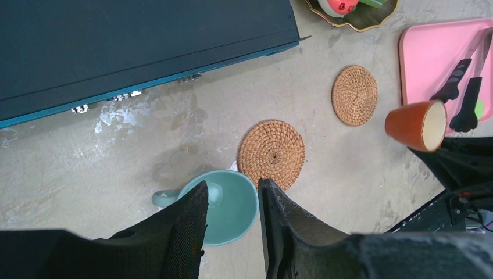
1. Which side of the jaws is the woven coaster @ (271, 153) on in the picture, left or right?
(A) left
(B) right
B
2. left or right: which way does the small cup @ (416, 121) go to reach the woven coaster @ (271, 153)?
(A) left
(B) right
A
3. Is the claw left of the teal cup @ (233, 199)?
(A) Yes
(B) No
B
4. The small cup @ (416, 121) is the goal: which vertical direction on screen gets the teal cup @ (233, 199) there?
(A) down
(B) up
B
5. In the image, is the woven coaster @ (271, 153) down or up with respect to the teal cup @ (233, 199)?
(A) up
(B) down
A
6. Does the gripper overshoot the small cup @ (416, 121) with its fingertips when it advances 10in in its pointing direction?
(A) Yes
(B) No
A
